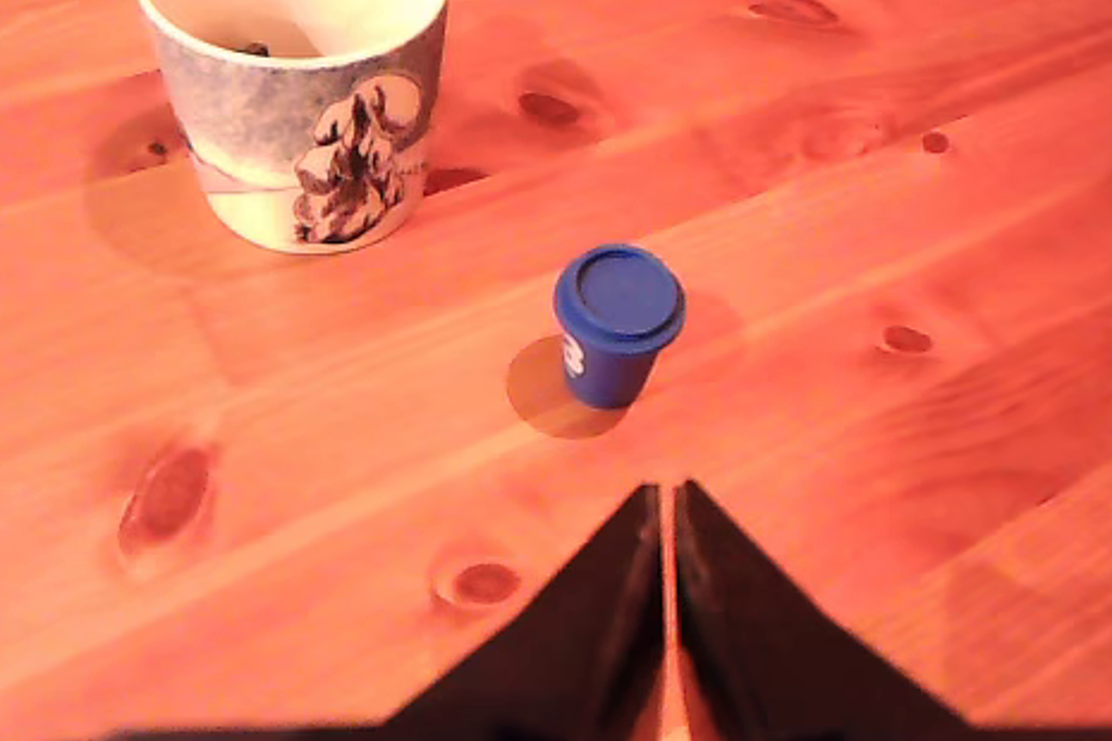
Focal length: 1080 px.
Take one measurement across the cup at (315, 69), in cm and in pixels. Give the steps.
Actual size ~ 7.3 cm
Opposite edges: (161, 69), (438, 69)
Size in pixels = 438 - 161 = 277 px
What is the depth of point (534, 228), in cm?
35.8
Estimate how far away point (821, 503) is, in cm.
30.7
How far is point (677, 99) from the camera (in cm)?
41.2
